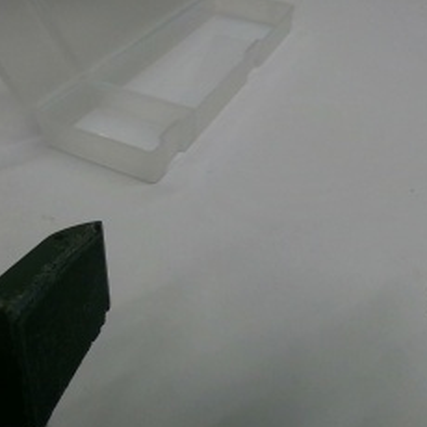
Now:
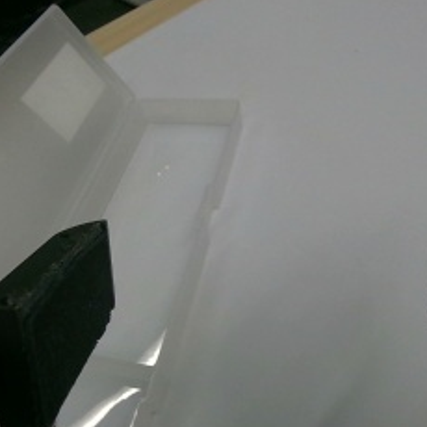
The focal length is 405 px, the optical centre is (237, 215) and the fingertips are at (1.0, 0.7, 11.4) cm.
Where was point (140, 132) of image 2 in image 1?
[204, 19]
